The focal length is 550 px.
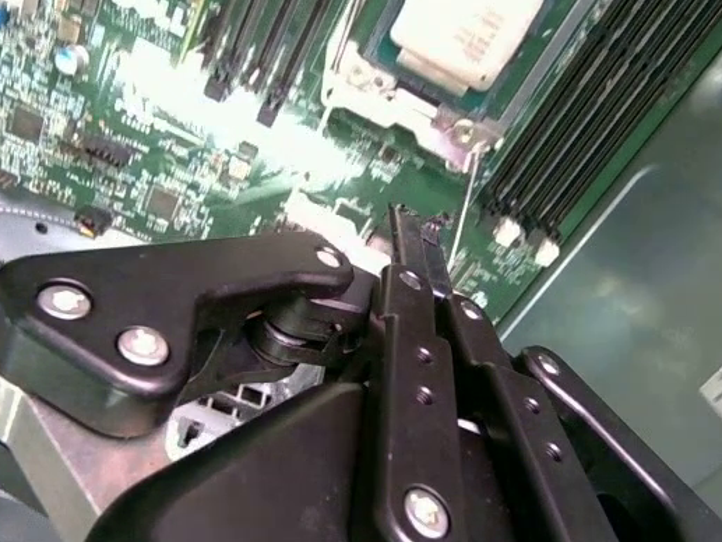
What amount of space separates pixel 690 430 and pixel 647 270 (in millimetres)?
63

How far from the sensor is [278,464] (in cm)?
6.7

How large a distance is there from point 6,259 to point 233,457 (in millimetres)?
254

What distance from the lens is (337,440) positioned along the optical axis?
76 millimetres

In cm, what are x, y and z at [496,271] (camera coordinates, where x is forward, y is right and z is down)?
(25.3, 6.2, 0.0)

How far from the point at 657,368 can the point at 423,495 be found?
0.140 m

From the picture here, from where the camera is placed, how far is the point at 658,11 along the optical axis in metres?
0.197

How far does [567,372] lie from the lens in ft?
0.393

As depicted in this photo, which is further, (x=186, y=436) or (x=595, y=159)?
(x=595, y=159)

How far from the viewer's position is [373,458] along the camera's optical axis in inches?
2.70

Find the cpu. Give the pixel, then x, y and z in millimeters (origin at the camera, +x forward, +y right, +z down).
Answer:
(467, 14), at (190, 37, -88)

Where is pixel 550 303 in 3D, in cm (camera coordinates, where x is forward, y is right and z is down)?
(24.1, 8.3, 1.4)

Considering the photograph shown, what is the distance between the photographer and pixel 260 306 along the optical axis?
0.107 metres

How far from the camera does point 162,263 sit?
8.7cm

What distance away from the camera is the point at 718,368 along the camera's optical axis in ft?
0.506

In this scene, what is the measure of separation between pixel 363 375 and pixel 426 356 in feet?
0.040

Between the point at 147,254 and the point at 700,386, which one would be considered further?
the point at 700,386

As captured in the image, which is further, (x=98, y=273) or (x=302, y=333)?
(x=302, y=333)
